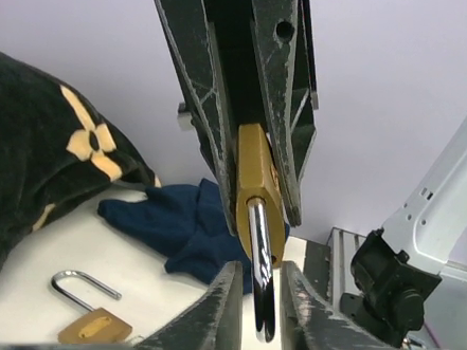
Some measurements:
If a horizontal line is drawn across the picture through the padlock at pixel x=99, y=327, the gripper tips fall above it.
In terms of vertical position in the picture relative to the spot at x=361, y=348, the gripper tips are further up.
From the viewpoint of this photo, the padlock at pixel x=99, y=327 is 425 mm away.
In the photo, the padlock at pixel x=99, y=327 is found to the left of the gripper.
